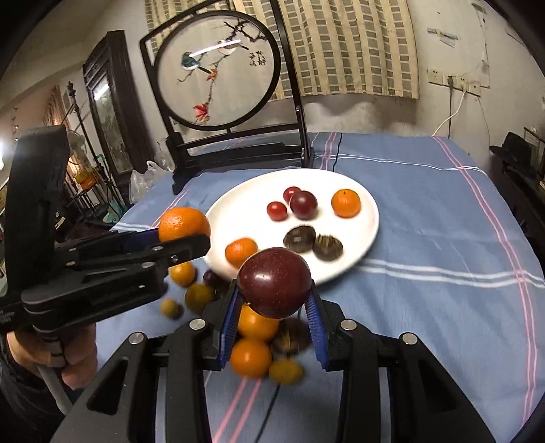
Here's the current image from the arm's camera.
To grasp the dark brown fruit at <328, 248>, what opening width is needed? I need it in millimetres. Leave out the unit. Answer: 36
Distance from camera: which is greater, the larger orange at <178, 222> or the dark brown fruit at <328, 248>? Answer: dark brown fruit
Please report the distance between the lens and the white plate. I need it in millimetres. Leave out the unit. Answer: 352
